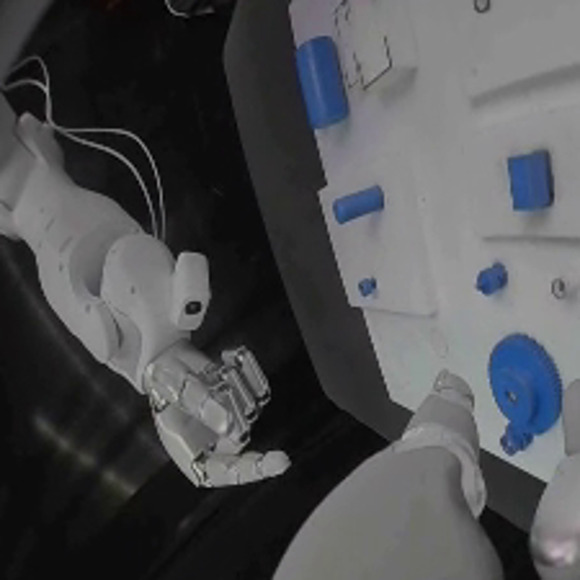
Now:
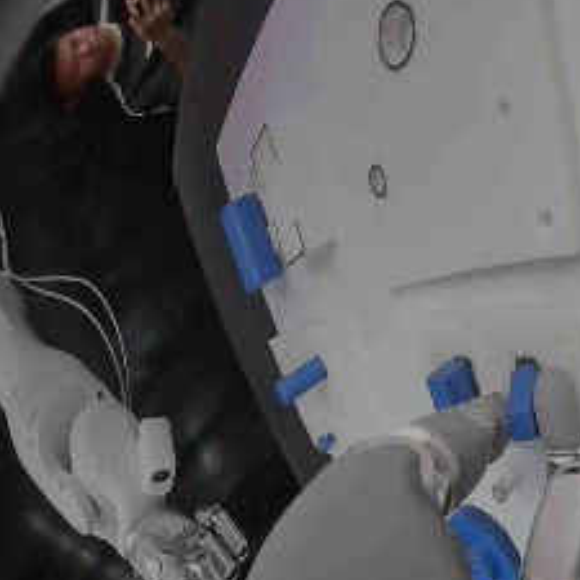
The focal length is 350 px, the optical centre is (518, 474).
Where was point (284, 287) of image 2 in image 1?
[348, 126]
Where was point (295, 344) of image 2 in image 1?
[352, 178]
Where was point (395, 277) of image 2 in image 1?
[483, 82]
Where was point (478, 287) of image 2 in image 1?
[564, 89]
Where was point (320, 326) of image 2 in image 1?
[384, 159]
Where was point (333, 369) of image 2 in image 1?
[391, 200]
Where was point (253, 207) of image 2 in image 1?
[328, 47]
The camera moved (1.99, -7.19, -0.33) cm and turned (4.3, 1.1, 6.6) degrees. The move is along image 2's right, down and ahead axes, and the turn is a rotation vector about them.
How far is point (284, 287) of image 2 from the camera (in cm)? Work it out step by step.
In image 1: (348, 126)
Lens distortion: too large to triangulate
Depth by eye ≈ 23.5 cm
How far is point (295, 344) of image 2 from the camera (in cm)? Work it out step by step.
In image 1: (352, 178)
Lens distortion: too large to triangulate
Depth by eye ≈ 24.7 cm
